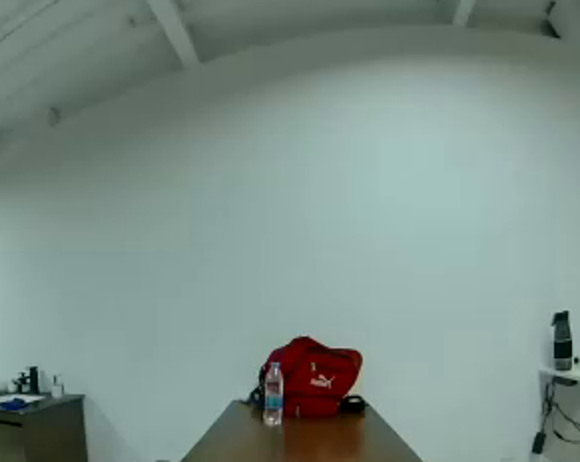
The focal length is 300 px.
I want to know how far the table at (337, 461) is from the camera. Measure in cm. Format: JSON
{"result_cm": 62}
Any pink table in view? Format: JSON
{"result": false}
